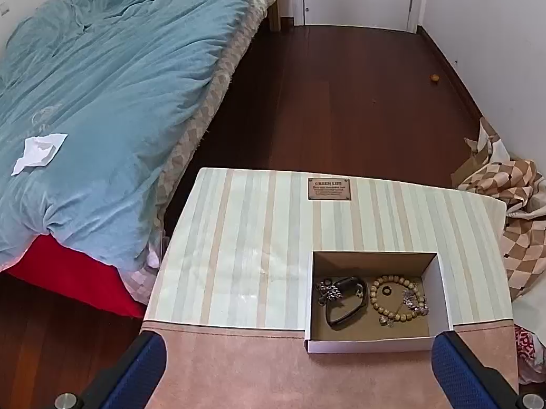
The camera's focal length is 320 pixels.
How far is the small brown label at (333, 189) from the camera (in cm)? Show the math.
True size ≈ 7.5 cm
Edge pixels: (308, 189), (350, 189)
Size in the image = 350 - 308 = 42 px
Distance from the camera = focal length · true size / size in the image = 320 · 7.5 / 42 = 57.1 cm
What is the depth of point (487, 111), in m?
1.244
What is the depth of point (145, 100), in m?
0.539
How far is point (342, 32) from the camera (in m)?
1.982
